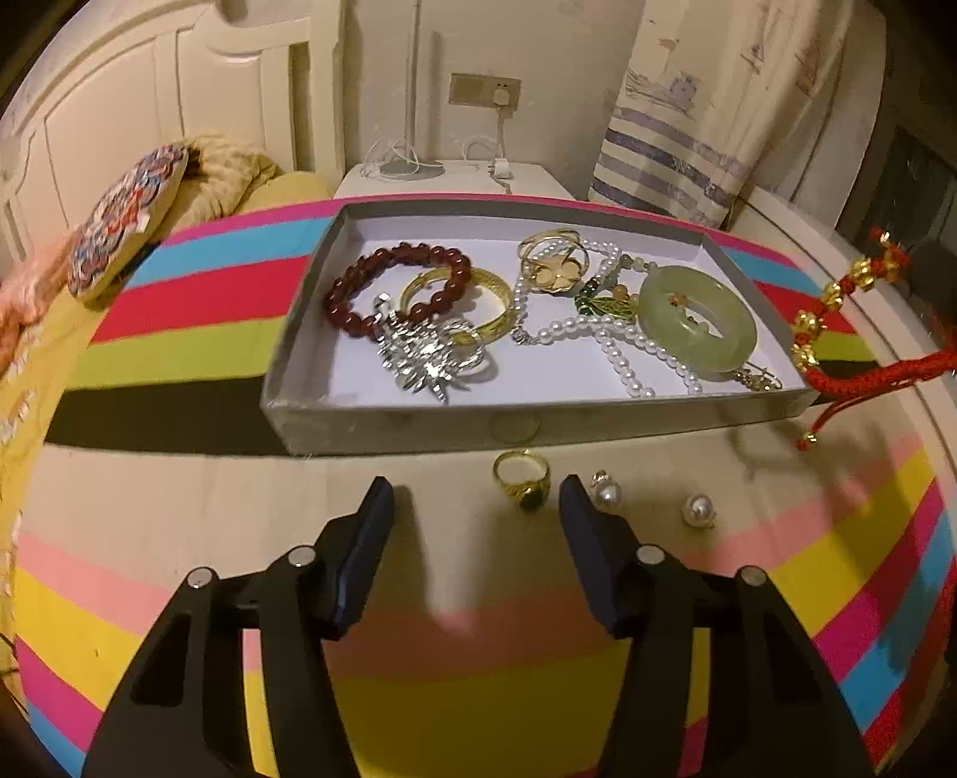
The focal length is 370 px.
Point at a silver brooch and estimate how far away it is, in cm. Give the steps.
Position in the image: (423, 358)
Opposite edges: (378, 336), (476, 368)
Size in pixels = √((476 − 378)² + (368 − 336)²) = 103 px
Real size ≈ 4.6 cm
Distance from the camera = focal length × real size ÷ size in pixels = 370 × 4.6 ÷ 103 = 16.5 cm
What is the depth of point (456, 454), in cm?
14.1
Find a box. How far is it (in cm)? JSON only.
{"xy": [320, 376], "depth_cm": 15.4}
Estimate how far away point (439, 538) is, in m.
0.12
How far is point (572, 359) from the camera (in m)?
0.18
